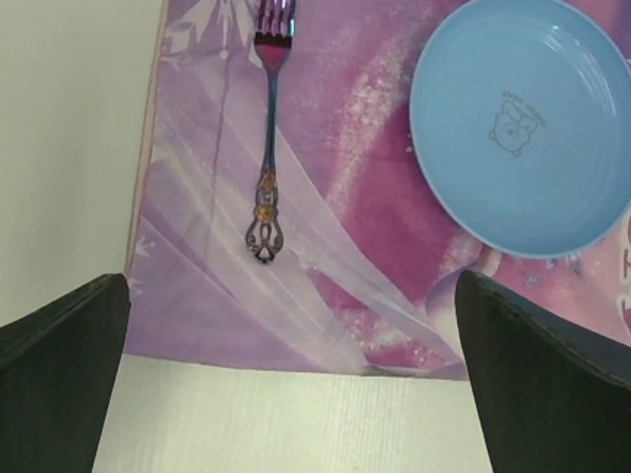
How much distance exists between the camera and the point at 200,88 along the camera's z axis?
380mm

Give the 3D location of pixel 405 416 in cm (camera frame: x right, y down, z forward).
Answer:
(6.2, 12.6, 40.9)

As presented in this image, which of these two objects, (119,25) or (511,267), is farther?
(511,267)

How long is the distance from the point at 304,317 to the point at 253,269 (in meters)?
0.05

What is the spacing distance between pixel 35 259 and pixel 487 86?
34.2cm

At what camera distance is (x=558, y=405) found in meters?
0.10

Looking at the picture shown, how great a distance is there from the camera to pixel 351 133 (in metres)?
0.41

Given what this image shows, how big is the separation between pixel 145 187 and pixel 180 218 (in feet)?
0.10

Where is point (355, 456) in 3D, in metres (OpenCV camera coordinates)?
(0.027, 0.150, 0.397)

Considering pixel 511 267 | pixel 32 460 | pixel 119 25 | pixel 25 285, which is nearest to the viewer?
pixel 32 460

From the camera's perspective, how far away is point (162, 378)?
363mm

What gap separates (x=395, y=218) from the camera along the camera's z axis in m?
0.41

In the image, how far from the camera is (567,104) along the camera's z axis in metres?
0.46

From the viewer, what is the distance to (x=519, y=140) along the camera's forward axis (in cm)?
44.0

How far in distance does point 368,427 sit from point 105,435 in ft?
0.57

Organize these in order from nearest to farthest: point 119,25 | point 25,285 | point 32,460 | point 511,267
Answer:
point 32,460 → point 25,285 → point 119,25 → point 511,267

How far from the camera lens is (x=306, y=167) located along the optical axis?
1.301 ft

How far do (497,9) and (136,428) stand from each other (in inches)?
15.48

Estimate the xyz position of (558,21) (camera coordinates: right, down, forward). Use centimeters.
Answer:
(19.0, -16.9, 44.7)

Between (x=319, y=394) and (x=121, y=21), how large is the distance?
0.28 m

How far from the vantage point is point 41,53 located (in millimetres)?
352

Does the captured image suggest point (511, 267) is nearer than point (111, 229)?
No

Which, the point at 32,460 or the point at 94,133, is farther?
the point at 94,133
